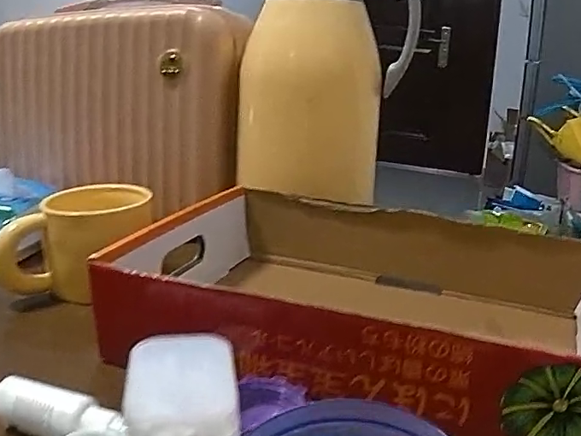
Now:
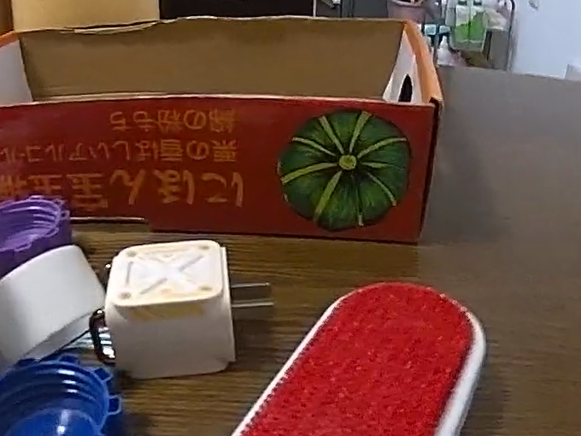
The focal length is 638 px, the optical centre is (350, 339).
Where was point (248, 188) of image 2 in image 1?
[472, 411]
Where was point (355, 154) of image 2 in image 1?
[567, 399]
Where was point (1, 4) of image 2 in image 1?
[226, 145]
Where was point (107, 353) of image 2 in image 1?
out of view
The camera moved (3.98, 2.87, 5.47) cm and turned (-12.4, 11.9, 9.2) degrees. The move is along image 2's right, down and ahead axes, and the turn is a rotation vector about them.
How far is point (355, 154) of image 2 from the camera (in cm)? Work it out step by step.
Same point in image 1: (567, 399)
Lens distortion: too large to triangulate
Depth by eye: about 26.7 cm
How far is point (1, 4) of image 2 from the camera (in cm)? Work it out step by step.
Same point in image 1: (226, 145)
Lens distortion: too large to triangulate
Depth by eye: about 45.0 cm
